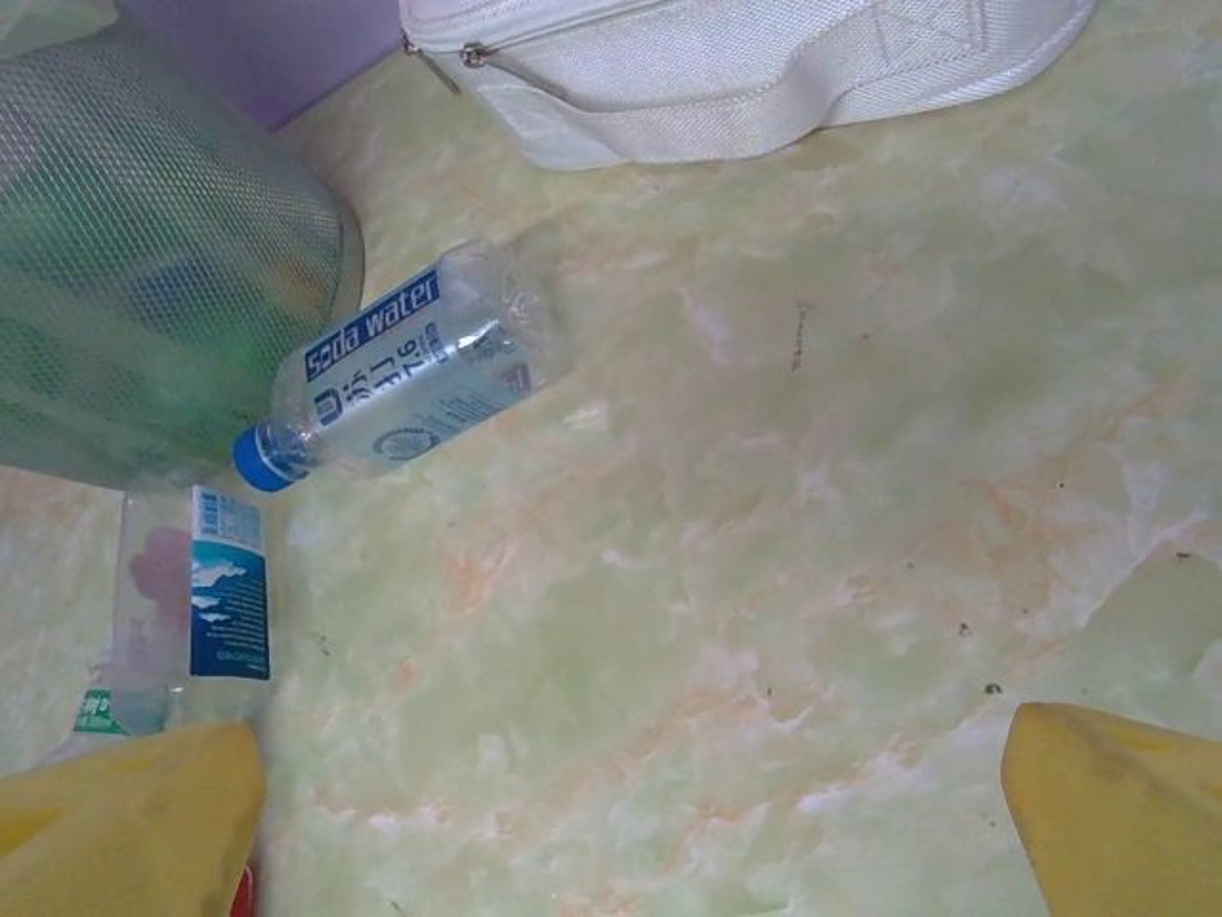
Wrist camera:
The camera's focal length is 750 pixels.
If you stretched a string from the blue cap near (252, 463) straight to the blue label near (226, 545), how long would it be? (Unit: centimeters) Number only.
4.1
